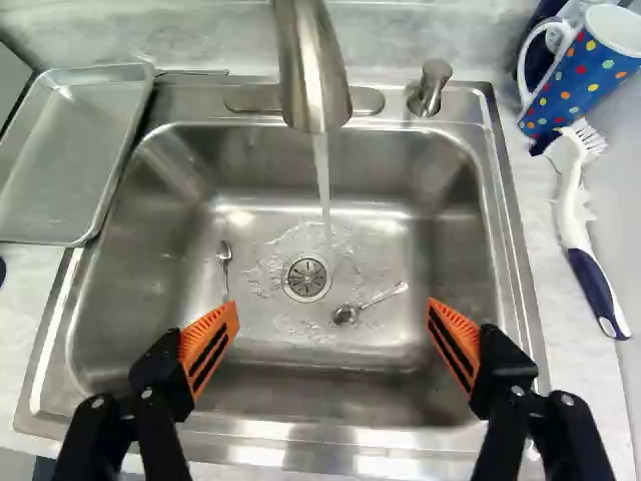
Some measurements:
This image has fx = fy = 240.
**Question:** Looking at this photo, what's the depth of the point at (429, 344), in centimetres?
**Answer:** 42.5 cm

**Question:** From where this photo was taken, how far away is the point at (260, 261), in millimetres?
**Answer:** 512 mm

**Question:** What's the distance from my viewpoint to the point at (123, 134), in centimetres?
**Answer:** 36.4 cm

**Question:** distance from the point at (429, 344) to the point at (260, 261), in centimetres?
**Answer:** 36.8 cm

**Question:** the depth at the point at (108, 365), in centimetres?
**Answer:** 30.9 cm

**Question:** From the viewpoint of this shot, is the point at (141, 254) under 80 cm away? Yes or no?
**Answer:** yes

